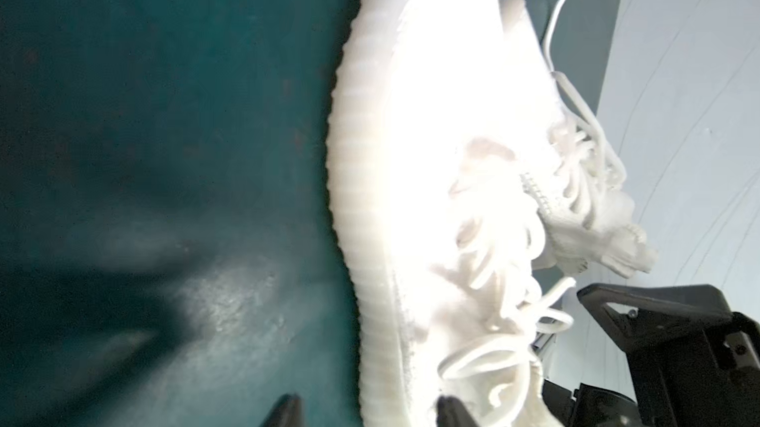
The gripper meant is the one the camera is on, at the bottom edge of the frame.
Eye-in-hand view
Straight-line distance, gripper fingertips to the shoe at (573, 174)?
Approximately 19.6 centimetres.

